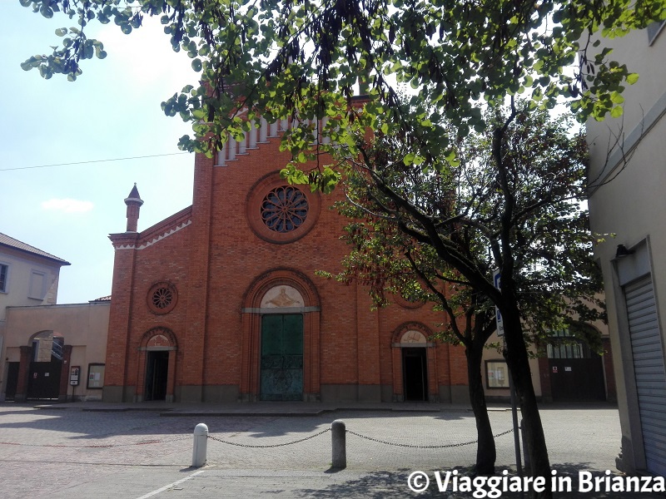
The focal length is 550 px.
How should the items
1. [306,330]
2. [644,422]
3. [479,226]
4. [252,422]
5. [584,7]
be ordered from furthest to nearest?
[306,330]
[252,422]
[644,422]
[479,226]
[584,7]

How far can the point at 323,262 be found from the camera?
24547 millimetres

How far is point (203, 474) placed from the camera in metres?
9.49

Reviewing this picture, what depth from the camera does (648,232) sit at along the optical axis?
7730 millimetres

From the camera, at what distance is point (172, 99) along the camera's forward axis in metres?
6.40

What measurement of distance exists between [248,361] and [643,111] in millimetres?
19393

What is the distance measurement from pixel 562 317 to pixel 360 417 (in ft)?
33.4

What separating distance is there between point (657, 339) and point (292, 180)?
227 inches

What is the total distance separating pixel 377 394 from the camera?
23.0 meters

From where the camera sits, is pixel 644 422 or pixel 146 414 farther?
pixel 146 414

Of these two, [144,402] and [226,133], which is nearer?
[226,133]

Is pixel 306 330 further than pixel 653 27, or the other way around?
pixel 306 330

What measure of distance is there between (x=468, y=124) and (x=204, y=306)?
19687 millimetres

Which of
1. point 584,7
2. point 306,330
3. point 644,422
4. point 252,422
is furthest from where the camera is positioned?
point 306,330

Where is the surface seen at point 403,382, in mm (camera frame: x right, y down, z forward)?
(3011, 5683, 23531)

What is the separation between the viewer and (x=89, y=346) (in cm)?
2703

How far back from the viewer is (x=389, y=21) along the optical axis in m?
6.53

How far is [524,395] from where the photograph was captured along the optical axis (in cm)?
573

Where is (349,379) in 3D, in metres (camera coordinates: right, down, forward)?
(0.69, 5.53, 23.34)

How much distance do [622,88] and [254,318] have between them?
20.2 meters

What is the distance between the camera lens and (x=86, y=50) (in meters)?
6.38

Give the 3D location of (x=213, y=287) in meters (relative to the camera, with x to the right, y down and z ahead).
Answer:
(-5.40, 1.71, 24.88)

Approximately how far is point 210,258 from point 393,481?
18.0 meters
